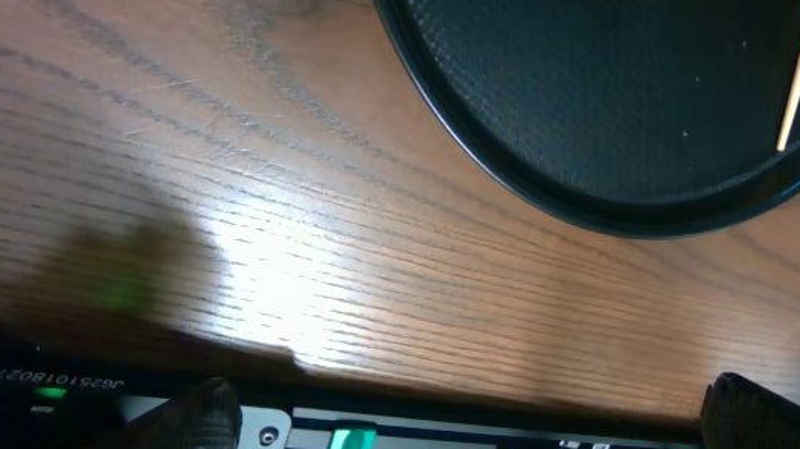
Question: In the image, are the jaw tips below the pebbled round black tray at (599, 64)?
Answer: yes

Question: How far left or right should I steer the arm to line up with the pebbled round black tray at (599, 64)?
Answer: right by 2.6 inches

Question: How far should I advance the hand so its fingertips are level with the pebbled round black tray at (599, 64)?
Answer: 7.7 inches

